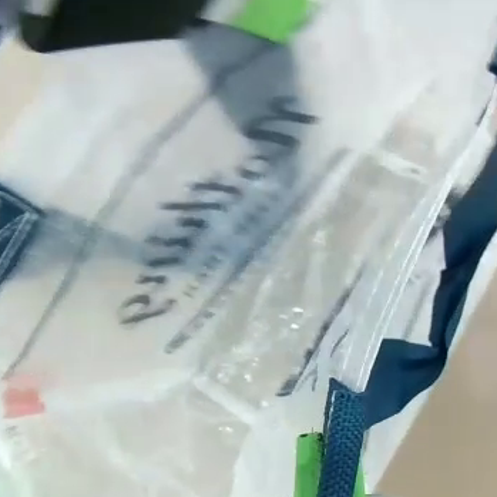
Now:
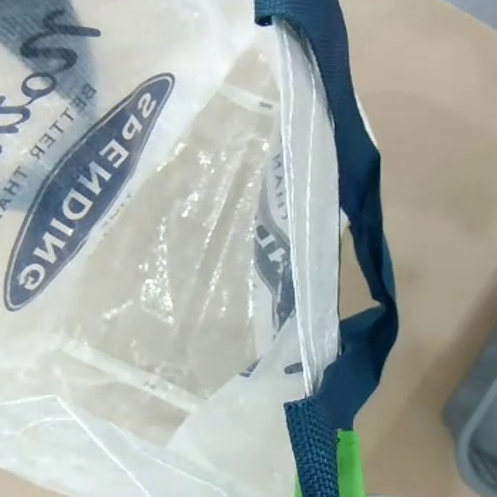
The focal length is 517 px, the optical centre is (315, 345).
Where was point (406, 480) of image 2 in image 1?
[435, 468]
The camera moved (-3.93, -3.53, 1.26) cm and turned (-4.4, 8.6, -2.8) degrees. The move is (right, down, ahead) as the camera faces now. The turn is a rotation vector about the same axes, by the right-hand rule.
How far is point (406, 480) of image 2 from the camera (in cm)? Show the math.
Same point in image 1: (435, 468)
Lens distortion: too large to triangulate
Depth by eye ≈ 37.2 cm
